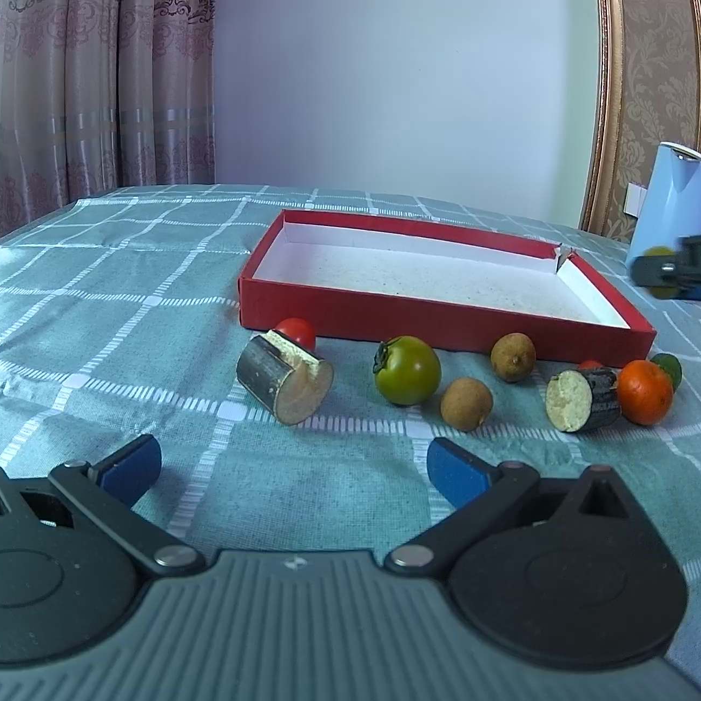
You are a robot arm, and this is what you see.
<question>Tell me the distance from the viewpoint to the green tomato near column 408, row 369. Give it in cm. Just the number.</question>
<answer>19</answer>
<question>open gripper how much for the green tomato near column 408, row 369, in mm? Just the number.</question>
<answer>35</answer>
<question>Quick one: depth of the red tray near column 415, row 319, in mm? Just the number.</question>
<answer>232</answer>
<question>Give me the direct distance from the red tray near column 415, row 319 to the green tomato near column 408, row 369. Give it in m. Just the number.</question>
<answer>0.05</answer>
